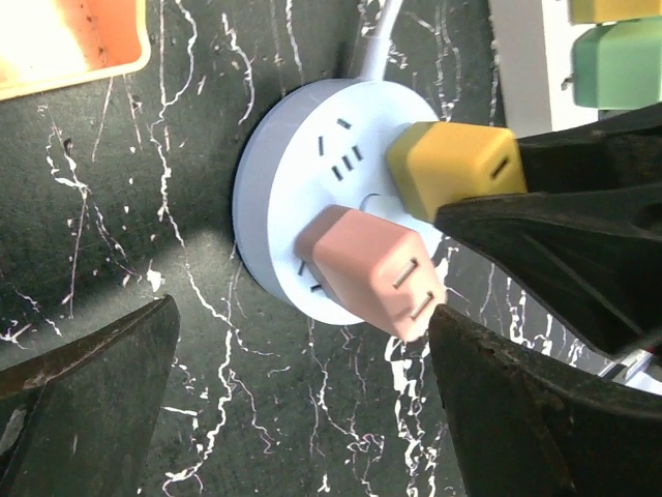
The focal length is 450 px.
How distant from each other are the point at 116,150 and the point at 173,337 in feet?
0.227

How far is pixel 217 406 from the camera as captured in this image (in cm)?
21.2

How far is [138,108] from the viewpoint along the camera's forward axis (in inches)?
6.10

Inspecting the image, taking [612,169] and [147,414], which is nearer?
[147,414]

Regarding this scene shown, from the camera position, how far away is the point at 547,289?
0.169m

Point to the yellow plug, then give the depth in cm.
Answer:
(450, 166), 16.7 cm

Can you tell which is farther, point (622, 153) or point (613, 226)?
point (622, 153)

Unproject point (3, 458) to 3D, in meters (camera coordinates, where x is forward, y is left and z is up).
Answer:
(0.062, 0.048, -0.031)

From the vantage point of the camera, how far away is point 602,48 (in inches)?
9.79

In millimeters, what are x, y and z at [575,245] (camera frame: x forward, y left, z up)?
(148, -79, 1)

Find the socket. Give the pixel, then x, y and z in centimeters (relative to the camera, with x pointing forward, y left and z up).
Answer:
(290, 176), at (16.6, 1.5, 2.7)

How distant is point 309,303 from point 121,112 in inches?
4.02

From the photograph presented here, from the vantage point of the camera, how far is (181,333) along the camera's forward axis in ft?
0.621

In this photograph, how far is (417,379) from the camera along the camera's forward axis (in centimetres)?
31.1

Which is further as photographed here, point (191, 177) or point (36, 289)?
point (191, 177)

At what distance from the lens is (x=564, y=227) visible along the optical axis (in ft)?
0.481

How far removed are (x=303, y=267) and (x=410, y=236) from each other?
0.162ft

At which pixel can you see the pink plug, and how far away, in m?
(372, 269), 0.145 m

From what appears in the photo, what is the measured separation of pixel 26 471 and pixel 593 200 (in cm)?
14.9

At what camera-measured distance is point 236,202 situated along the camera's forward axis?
0.185 meters
